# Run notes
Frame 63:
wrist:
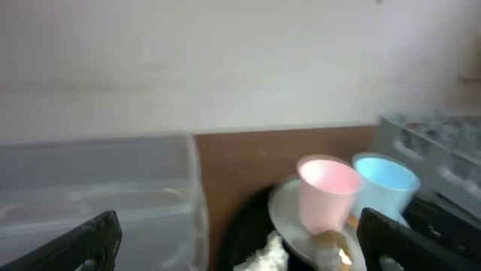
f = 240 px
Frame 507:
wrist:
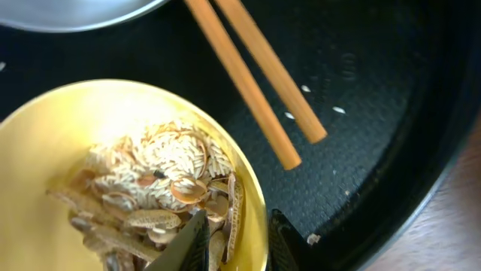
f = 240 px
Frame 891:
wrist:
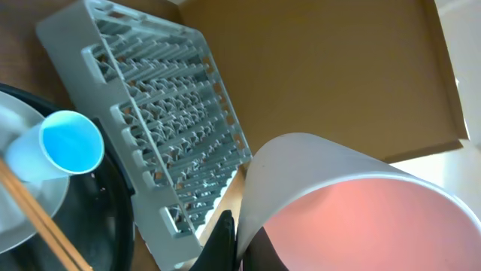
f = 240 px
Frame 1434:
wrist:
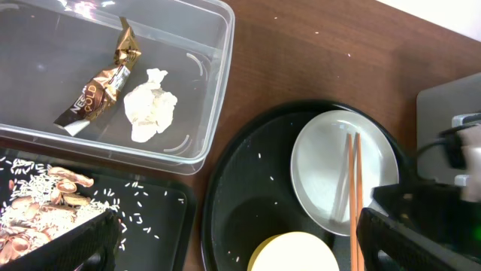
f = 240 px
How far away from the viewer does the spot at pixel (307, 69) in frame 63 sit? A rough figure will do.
63 cm, roughly.
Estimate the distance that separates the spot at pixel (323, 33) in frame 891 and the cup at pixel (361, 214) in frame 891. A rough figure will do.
My estimate is 90 cm.
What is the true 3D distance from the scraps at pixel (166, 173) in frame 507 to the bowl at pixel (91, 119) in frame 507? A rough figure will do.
They're about 4 cm apart.
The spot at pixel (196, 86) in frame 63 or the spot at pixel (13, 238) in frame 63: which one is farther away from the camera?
That's the spot at pixel (196, 86) in frame 63.
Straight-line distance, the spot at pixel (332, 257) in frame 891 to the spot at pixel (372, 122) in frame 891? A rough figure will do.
They're about 89 cm apart.
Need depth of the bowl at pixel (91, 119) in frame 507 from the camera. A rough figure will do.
Close to 12 cm.
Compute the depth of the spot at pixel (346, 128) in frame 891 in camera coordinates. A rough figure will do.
About 92 cm.
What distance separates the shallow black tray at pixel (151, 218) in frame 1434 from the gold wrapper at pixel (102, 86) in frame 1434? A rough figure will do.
About 17 cm apart.
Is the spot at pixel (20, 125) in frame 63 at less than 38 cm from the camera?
No
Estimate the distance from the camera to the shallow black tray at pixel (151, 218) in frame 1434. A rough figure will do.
Roughly 31 cm from the viewpoint.
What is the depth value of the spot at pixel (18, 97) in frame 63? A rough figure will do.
Roughly 52 cm.
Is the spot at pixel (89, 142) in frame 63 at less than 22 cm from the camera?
No
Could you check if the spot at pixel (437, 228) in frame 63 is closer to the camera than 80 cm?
Yes
